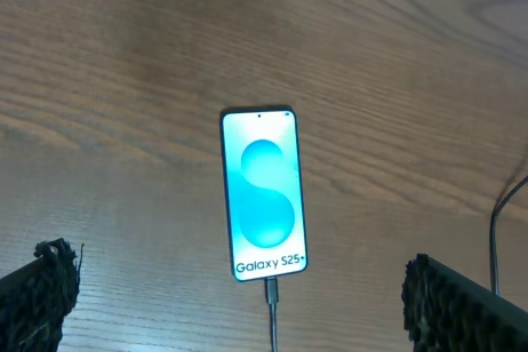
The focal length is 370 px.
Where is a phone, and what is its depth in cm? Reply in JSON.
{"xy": [258, 128], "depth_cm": 35.5}
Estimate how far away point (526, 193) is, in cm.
45.7
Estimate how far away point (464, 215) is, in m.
0.43
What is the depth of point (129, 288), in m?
0.32
